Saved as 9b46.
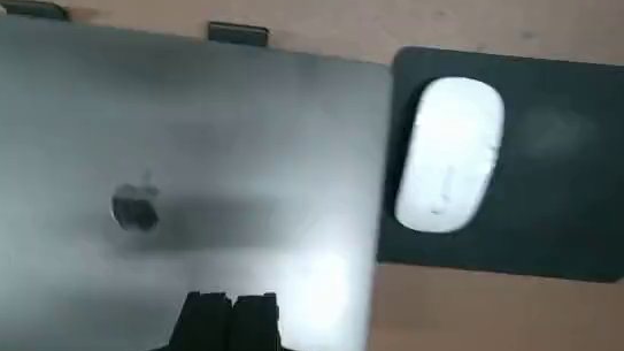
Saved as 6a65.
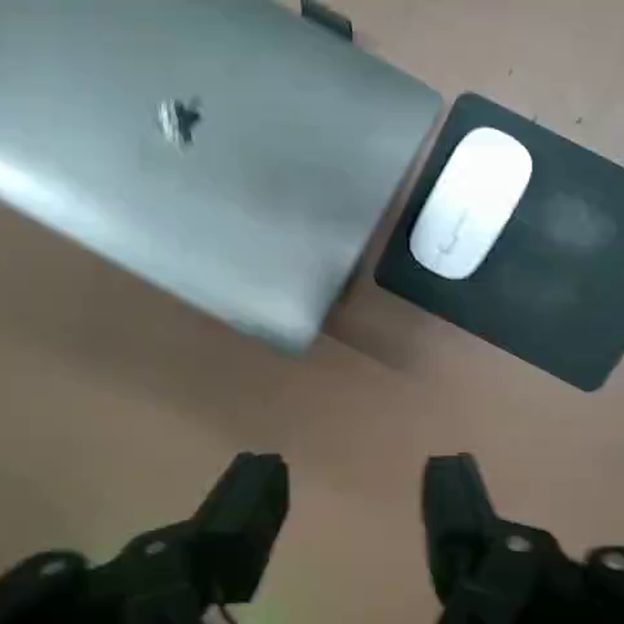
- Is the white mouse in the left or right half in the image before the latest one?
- right
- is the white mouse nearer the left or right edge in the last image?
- right
